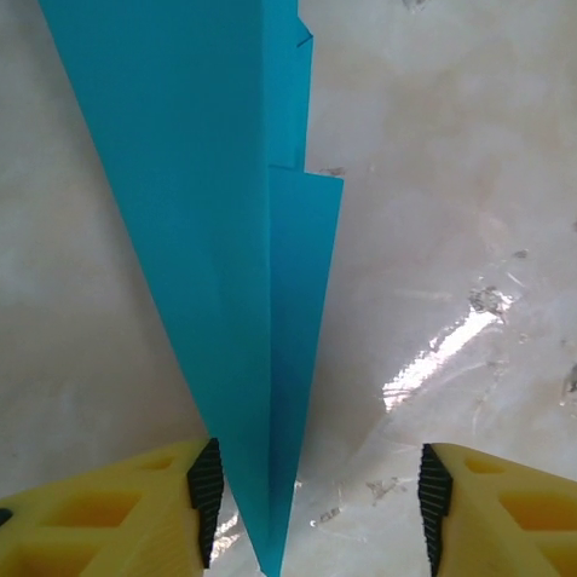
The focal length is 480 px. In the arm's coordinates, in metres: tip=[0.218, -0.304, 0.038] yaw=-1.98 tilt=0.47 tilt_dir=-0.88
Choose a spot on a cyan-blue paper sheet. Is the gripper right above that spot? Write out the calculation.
Cyan-blue paper sheet: pixel (192, 86)
Where the gripper would land: (307, 440)
Gap right in the picture ≈ -0.025 m
Gap up in the picture ≈ 0.073 m
Picture right, in the arm's axes = (cos(yaw), sin(yaw)) = (cos(-1.98), sin(-1.98)) = (-0.398, -0.917)
Picture up, in the arm's axes = (-sin(yaw), cos(yaw)) = (0.917, -0.398)
Move = gap right × picture right + gap up × picture up = -0.025 × (-0.398, -0.917) + 0.073 × (0.917, -0.398) = (0.077, -0.006) m
New position = tip + move = (0.218, -0.304) + (0.077, -0.006) = (0.295, -0.310) m
Distance to move = √(0.077² + (-0.006)²) = 0.077 m
Lined up (within 0.02 m)? 0.077 ≥ 0.02, so no
